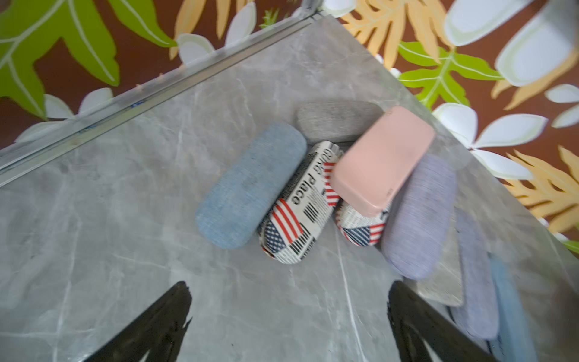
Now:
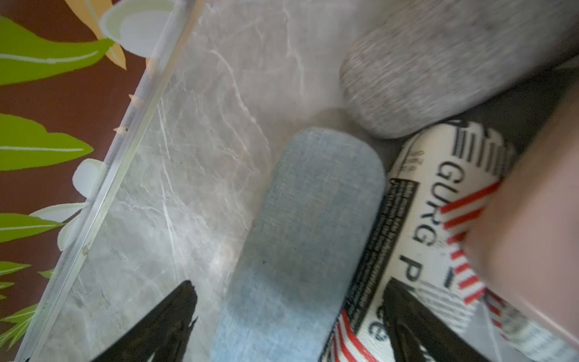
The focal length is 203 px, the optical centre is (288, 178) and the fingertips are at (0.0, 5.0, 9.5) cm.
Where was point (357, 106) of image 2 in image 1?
[300, 123]
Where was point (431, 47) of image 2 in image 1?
[326, 115]
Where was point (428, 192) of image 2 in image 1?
[320, 155]
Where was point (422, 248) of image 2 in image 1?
[316, 173]
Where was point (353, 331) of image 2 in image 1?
[285, 200]
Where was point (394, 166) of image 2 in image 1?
[310, 150]
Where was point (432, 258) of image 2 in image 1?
[319, 180]
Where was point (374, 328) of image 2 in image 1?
[294, 198]
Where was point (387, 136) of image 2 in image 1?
[309, 138]
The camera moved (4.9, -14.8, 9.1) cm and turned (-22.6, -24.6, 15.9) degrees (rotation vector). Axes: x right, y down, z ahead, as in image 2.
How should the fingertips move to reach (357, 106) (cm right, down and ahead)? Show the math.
In image 1: (300, 123)
Lens distortion: small
Corrected for the turn = (300, 123) rotated by (22.6, 24.6, -15.9) degrees = (374, -11)
Disparity in y = -11 − 106 = -117 px
Pixels from centre = -11 − 178 = -189 px
Depth = (focal length × move down − pixels from centre × move ahead) ÷ disparity = (203 × (-14.8) − (-189) × 9.1) ÷ (-117) = (-3004.4 − (-1719.9)) ÷ (-117) = -1284.5 ÷ (-117) = 11.0 cm
Right of the camera ≈ 3.7 cm
Down from the camera ≈ -3.6 cm
From the fingertips = (right, down, depth) − fingertips = (3.7, -3.6, 11.0) − (0.0, 5.0, 9.5) = (3.7, -8.6, 1.5) cm
Would the fingertips close on that exact spot? no
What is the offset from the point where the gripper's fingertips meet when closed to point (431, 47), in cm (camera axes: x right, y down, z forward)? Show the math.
In image 1: (326, 115)
Lens distortion: small
Corrected for the turn = (326, 115) rotated by (22.6, 24.6, -15.9) degrees = (414, -49)
Disparity in y = -49 − 47 = -96 px
Pixels from centre = -49 − 178 = -227 px
Depth = (focal length × move down − pixels from centre × move ahead) ÷ disparity = (203 × (-14.8) − (-227) × 9.1) ÷ (-96) = (-3004.4 − (-2065.7)) ÷ (-96) = -938.7 ÷ (-96) = 9.8 cm
Right of the camera ≈ 6.9 cm
Down from the camera ≈ -6.0 cm
From the fingertips = (right, down, depth) − fingertips = (6.9, -6.0, 9.8) − (0.0, 5.0, 9.5) = (6.9, -11.0, 0.3) cm
Would the fingertips close on that exact spot? no
